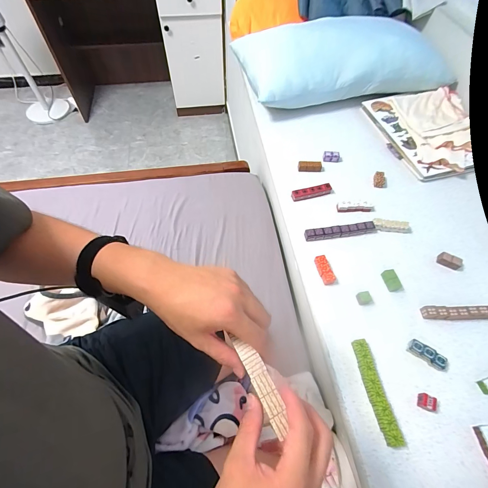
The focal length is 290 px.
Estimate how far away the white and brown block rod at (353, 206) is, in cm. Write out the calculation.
Opposite edges: (336, 207), (374, 206)
True span ≈ 9.2 cm
Apparent span = sqrt((374 - 336)^2 + (207 - 206)^2) = 38 px
Depth = focal length * true span / apparent span = 290 * 9.2 / 38 = 70.2 cm
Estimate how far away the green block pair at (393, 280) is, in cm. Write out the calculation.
Opposite edges: (386, 270), (397, 291)
True span ≈ 5.1 cm
Apparent span = sqrt((397 - 386)^2 + (291 - 270)^2) = 24 px
Depth = focal length * true span / apparent span = 290 * 5.1 / 24 = 61.6 cm
